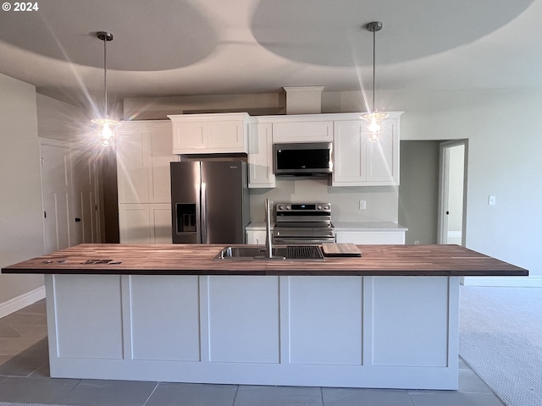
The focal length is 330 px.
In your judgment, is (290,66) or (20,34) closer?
(20,34)

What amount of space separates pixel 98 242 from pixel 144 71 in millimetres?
3008

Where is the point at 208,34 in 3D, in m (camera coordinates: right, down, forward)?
(-0.47, -1.29, 2.48)

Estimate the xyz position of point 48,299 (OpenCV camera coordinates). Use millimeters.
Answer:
(-1508, 652, 2209)

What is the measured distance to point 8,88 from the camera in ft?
11.2

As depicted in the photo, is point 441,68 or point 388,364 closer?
point 388,364

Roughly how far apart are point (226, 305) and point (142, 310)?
57 centimetres

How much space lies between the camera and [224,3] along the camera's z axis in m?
2.06

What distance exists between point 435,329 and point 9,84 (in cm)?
450

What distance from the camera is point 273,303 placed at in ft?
6.97

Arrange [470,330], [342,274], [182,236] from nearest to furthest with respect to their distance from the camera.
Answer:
[342,274]
[470,330]
[182,236]

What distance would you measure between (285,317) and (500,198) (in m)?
3.55

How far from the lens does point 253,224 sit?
4000 millimetres

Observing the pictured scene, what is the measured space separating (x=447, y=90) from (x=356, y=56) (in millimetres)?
1867

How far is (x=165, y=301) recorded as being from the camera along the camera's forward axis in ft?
7.12

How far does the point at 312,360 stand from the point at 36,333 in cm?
253

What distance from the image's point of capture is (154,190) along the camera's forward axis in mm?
4035

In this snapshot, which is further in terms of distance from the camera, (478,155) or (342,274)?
(478,155)

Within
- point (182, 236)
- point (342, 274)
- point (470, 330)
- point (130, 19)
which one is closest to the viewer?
point (342, 274)

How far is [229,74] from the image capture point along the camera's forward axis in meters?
3.44

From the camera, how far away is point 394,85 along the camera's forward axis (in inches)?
152

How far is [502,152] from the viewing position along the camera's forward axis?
409cm

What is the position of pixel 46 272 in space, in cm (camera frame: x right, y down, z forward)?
(-137, 42, 198)
